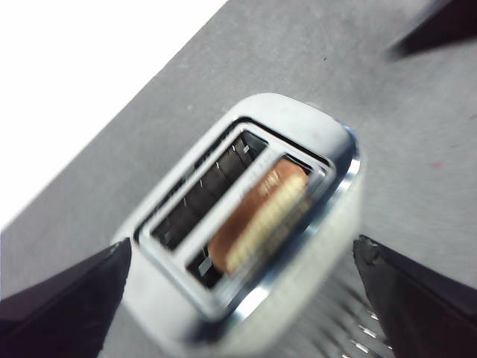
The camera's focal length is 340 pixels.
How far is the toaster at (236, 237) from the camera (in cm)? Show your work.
Real span ≈ 24.6 cm
Endpoints: (150, 337), (338, 122)
Span in the image = sqrt((338 - 150)^2 + (337 - 122)^2) = 286 px
Distance = focal length * real span / span in the image = 340 * 24.6 / 286 = 29.2 cm
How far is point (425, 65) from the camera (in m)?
0.522
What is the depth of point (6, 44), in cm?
47.6
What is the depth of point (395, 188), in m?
0.451
